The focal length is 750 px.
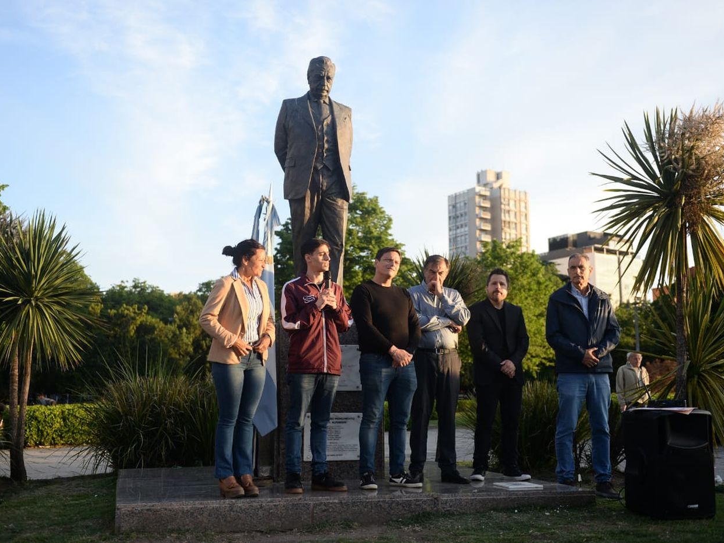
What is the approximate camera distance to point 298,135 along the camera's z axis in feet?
23.8

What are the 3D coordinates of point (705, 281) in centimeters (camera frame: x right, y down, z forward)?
(364, 11, 803)

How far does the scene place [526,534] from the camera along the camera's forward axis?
4.90m

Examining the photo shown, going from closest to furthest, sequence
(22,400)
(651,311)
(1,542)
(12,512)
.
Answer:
(1,542) < (12,512) < (651,311) < (22,400)

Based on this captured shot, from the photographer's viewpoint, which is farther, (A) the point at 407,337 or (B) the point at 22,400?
(B) the point at 22,400

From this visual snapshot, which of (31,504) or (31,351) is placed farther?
(31,351)

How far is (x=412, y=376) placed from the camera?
5.90 metres

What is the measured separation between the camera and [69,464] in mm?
11718

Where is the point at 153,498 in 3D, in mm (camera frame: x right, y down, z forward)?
(-1526, 1663, 5499)

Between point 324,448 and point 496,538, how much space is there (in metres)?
1.53

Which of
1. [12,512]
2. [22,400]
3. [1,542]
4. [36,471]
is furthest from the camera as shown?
[36,471]

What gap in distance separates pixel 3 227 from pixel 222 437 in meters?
6.05

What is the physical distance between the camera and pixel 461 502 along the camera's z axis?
5.65 metres

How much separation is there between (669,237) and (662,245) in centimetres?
11

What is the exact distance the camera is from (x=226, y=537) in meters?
4.97

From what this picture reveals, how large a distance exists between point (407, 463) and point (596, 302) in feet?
10.2

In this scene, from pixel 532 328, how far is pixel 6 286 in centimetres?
3085

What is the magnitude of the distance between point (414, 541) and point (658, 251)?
4.58 meters

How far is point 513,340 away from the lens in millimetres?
6734

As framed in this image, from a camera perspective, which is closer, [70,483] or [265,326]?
[265,326]

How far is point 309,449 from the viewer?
657 cm

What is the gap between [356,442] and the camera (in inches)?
262

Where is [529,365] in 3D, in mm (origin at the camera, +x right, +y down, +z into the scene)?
(8122, 4564, 36555)
